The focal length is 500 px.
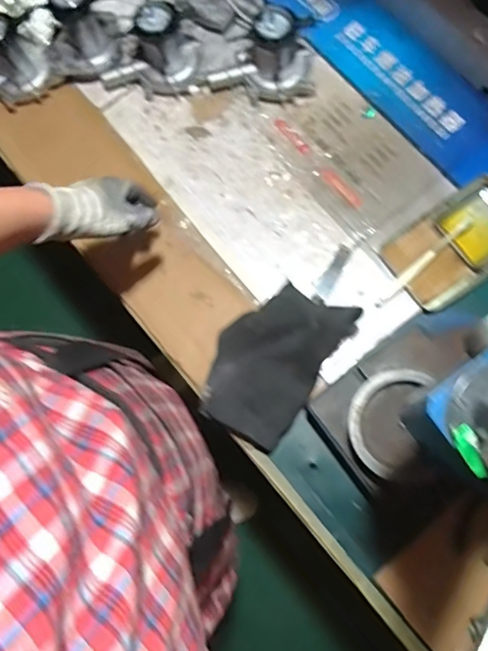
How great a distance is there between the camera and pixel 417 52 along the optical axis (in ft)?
2.430

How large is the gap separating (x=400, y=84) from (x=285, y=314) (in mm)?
410

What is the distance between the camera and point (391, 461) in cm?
59.0

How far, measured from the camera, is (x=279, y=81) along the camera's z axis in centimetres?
73.4

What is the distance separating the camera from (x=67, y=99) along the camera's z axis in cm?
80.3

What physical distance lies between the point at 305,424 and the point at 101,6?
693mm

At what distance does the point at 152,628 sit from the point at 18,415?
0.113 meters

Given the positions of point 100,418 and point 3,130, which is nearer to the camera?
point 100,418

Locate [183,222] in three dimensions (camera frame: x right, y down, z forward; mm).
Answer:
(-86, -149, 732)

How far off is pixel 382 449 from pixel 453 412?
351 mm

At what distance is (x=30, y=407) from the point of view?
24.2 cm

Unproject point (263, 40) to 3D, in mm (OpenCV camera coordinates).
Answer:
(27, -383, 668)

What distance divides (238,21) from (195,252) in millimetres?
383

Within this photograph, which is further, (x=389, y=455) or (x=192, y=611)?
(x=389, y=455)

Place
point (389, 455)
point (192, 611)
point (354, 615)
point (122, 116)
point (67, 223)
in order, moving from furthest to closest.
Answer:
1. point (354, 615)
2. point (122, 116)
3. point (389, 455)
4. point (67, 223)
5. point (192, 611)

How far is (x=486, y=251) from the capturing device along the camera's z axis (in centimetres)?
67.9

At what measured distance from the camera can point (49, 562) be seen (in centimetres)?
19.9

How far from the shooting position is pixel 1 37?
72.5cm

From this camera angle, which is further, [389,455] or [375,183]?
[375,183]

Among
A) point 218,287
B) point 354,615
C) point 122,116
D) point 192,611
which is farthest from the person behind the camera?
point 354,615

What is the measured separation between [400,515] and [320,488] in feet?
0.336

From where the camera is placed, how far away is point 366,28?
764 millimetres

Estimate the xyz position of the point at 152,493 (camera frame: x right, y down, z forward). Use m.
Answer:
(-0.050, 0.092, 0.283)
